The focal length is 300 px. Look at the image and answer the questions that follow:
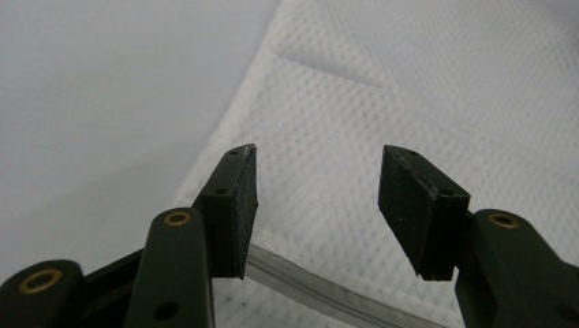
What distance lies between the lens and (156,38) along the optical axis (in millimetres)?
174

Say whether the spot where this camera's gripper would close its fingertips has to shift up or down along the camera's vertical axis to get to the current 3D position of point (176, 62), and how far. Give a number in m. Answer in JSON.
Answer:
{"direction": "up", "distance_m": 0.061}

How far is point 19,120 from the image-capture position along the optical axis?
0.468ft

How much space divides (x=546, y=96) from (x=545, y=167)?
0.070m

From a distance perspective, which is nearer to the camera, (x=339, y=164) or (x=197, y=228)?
(x=197, y=228)

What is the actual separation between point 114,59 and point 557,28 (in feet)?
1.235

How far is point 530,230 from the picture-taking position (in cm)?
6.6

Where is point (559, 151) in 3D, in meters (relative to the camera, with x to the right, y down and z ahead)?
(0.200, -0.010, 0.218)

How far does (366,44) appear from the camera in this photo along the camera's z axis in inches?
8.30

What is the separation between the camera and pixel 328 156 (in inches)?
6.72

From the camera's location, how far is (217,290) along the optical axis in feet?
0.436

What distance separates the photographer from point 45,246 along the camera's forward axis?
126mm

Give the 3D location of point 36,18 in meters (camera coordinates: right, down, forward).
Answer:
(-0.140, -0.081, 0.163)

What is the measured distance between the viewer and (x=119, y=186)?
141mm

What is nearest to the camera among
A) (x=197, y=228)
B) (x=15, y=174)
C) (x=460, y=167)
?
(x=197, y=228)

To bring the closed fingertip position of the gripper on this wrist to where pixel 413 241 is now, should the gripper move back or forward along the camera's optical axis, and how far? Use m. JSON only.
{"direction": "back", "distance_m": 0.029}

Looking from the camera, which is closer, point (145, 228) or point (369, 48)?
point (145, 228)

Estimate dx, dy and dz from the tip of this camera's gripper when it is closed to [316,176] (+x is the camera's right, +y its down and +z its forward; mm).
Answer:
(5, 5, 53)

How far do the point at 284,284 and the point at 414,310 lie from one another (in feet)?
0.222

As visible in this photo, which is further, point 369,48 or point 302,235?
point 369,48

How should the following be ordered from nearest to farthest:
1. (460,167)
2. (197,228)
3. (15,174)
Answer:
1. (197,228)
2. (15,174)
3. (460,167)

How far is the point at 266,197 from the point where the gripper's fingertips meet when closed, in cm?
5.0

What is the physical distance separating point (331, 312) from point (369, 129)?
0.106 meters

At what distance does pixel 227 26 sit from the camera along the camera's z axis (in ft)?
0.618

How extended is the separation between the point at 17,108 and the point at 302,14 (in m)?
0.173

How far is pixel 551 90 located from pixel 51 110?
349 mm

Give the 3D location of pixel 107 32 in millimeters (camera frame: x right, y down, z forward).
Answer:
(-105, -76, 169)
